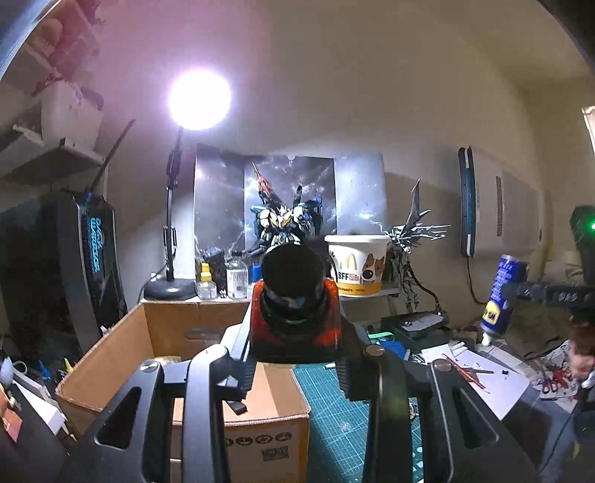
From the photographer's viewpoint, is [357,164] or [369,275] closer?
[369,275]

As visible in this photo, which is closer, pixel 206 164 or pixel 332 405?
pixel 332 405

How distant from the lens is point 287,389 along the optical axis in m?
0.24

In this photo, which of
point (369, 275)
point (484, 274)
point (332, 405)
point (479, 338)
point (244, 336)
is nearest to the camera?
point (244, 336)

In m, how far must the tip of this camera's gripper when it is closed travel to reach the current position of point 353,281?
0.42

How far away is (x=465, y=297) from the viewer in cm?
91.8

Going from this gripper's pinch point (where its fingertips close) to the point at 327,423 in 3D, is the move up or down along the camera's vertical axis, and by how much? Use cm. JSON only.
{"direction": "down", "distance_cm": 24.6}

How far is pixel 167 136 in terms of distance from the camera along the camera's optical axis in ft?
1.82

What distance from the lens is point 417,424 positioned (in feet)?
0.83

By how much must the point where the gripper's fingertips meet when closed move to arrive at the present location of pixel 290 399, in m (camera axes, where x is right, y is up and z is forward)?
(-0.007, -0.141, 0.097)

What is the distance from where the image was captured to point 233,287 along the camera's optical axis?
0.51m

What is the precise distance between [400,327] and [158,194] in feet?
2.56

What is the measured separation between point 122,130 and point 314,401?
897 mm

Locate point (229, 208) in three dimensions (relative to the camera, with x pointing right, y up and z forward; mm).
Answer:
(-183, 110, 599)

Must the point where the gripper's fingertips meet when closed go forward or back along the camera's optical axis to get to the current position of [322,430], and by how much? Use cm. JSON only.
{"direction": "forward", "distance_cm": 14.3}

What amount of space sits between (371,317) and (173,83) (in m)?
1.01

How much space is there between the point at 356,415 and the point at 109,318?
1.856 ft

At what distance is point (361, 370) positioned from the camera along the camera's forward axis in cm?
7.3

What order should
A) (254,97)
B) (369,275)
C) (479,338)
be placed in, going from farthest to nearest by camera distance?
(479,338) → (254,97) → (369,275)

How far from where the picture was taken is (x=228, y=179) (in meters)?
0.60

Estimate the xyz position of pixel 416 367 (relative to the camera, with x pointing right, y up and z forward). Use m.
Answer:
(0.045, -0.045, 0.071)

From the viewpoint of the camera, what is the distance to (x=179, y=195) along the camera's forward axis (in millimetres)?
583

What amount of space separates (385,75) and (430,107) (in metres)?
0.26

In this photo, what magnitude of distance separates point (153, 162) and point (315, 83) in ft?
1.99

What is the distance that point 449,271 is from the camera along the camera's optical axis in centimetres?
86.6

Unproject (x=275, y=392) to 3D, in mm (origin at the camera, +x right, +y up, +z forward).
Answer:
(-36, -241, 331)

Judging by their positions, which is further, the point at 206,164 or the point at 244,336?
the point at 206,164
